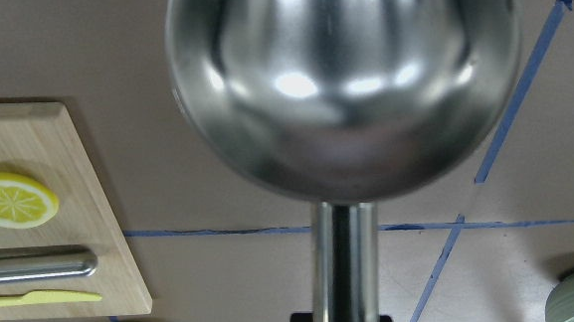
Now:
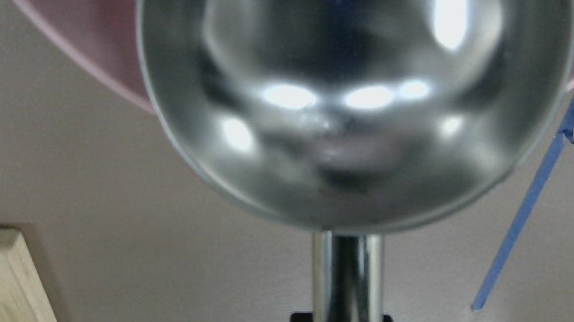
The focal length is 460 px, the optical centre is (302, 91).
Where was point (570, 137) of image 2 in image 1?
[569, 5]
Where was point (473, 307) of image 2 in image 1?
[475, 180]
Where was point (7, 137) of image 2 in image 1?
[44, 12]
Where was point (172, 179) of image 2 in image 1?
hidden
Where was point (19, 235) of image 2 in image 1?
[63, 107]
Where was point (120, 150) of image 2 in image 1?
[145, 24]
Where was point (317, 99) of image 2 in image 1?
moved
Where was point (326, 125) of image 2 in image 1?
moved
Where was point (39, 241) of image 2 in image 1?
[81, 113]
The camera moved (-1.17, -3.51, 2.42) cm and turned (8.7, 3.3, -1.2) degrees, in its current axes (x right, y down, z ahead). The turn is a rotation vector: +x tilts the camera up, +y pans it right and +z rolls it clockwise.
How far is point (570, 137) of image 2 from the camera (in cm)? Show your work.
Match in image 1: (569, 5)
Lens distortion: small
With the camera's turn undone = (569, 5) rotated by (-8.7, -3.3, 1.2) degrees = (532, 82)
Disparity in y = 82 − 137 = -55 px
Pixels from centre = 82 − 91 = -9 px
Depth = (focal length × move down − pixels from centre × move ahead) ÷ disparity = (460 × (-3.51) − (-9) × 2.42) ÷ (-55) = (-1614.6 − (-21.78)) ÷ (-55) = -1592.82 ÷ (-55) = 29.0 cm
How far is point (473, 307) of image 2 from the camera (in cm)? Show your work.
Match in image 1: (475, 180)
Lens distortion: small
With the camera's turn undone = (475, 180) rotated by (-8.7, -3.3, 1.2) degrees = (449, 256)
Disparity in y = 256 − 307 = -51 px
Pixels from centre = 256 − 91 = 165 px
Depth = (focal length × move down − pixels from centre × move ahead) ÷ disparity = (460 × (-3.51) − 165 × 2.42) ÷ (-51) = (-1614.6 − 399.3) ÷ (-51) = -2013.9 ÷ (-51) = 39.5 cm
